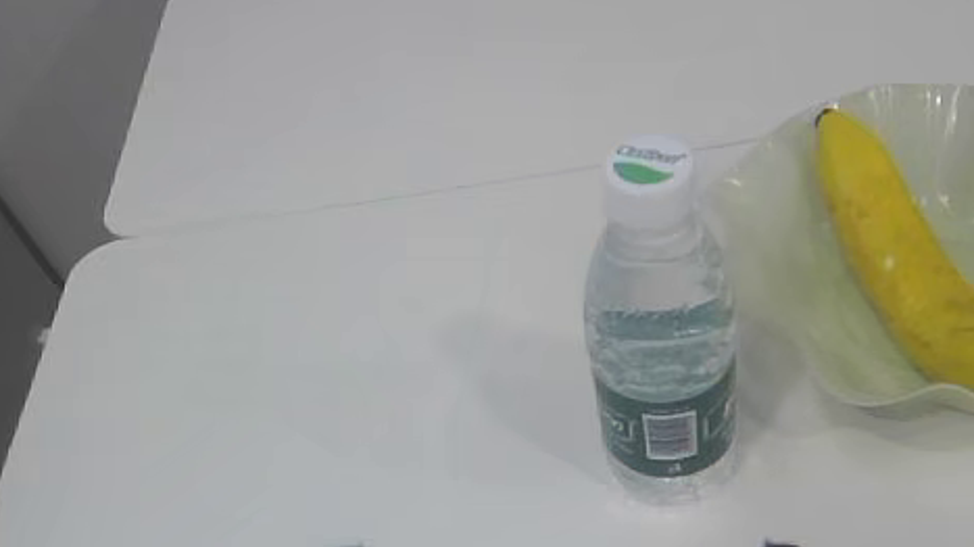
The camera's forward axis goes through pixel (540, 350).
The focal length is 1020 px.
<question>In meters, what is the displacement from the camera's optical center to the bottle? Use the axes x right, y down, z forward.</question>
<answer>(0.041, -0.021, 0.361)</answer>
